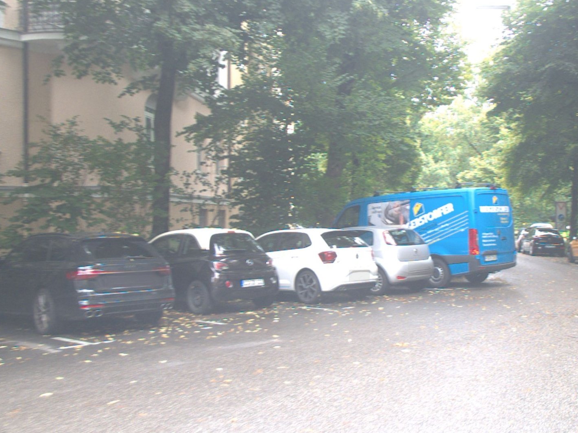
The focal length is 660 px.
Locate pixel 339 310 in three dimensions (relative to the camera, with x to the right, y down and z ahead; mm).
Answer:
(874, 1565, 11423)

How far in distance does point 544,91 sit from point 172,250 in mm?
22503

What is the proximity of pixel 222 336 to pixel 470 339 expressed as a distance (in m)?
3.29

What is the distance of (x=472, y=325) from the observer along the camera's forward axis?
968 centimetres

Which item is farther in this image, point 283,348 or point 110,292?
point 110,292

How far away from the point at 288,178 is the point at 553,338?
991cm

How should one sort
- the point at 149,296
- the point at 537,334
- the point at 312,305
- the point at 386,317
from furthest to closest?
the point at 312,305 → the point at 386,317 → the point at 149,296 → the point at 537,334

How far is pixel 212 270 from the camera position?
11306 millimetres

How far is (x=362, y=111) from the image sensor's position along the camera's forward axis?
1720 centimetres

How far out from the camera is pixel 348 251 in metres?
12.8

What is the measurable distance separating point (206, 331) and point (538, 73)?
24.4 meters

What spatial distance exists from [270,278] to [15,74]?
37.9 ft

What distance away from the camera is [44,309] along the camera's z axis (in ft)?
31.5

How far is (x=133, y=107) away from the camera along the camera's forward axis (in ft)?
68.8

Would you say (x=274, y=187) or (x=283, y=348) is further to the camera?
(x=274, y=187)

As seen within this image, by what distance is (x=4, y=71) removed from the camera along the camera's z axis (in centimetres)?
1895

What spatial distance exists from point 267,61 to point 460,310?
347 inches

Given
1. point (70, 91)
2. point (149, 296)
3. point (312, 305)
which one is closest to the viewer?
point (149, 296)

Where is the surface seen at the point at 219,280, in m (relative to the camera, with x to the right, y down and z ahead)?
(-1.17, 1.05, 11.29)

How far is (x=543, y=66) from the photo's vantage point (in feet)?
94.7

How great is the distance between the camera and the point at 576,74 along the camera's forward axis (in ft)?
96.0

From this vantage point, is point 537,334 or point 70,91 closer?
point 537,334

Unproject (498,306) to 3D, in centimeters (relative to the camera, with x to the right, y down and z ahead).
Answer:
(392, 161, 1214)
